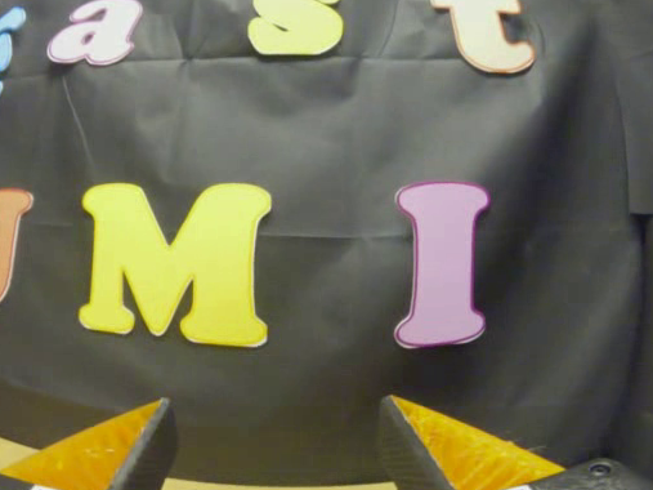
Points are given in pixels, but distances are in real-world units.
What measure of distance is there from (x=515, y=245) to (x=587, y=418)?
43.9 centimetres

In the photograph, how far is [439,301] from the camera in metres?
0.659

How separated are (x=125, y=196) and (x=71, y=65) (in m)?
0.389

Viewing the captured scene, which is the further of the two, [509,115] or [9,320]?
[509,115]

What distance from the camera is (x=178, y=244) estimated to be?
67.1cm

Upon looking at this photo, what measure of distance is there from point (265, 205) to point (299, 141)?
148 mm

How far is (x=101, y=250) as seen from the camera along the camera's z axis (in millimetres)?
656

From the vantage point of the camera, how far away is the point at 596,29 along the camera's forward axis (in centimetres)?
74.6

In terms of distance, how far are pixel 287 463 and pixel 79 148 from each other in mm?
776

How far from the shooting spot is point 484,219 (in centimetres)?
68.3

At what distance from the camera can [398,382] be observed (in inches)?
26.09

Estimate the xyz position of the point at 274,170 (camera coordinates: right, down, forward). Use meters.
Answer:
(-0.087, -0.144, 0.698)

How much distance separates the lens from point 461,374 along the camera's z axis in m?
0.666

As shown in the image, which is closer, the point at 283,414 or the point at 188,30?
the point at 283,414

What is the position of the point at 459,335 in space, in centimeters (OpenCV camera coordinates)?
(22.4, 17.3, 65.5)

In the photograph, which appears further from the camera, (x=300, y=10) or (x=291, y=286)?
(x=300, y=10)

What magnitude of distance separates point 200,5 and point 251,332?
2.560ft

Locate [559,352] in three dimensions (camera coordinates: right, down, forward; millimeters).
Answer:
(440, 231, 664)

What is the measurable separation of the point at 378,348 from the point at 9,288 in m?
0.686

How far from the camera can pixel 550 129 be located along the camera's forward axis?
2.345 feet

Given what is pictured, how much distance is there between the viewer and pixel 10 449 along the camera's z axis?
21.15 inches
